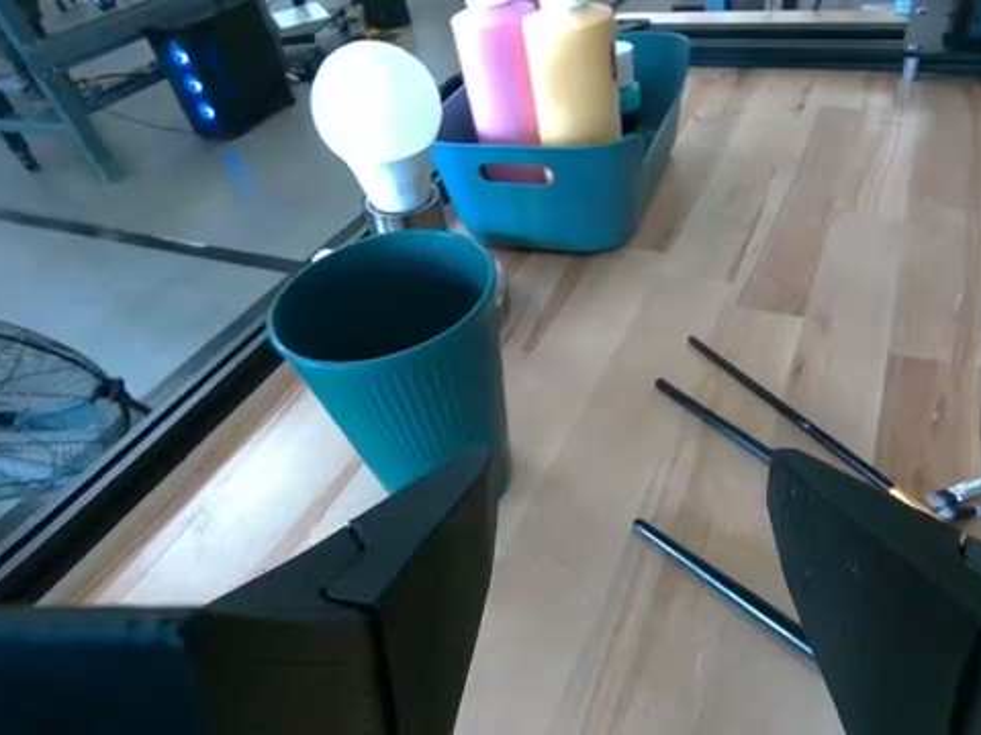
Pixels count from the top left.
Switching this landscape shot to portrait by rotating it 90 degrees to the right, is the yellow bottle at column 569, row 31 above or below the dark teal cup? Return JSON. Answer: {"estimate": "below"}
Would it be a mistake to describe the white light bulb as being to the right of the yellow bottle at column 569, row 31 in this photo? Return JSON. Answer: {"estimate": "yes"}
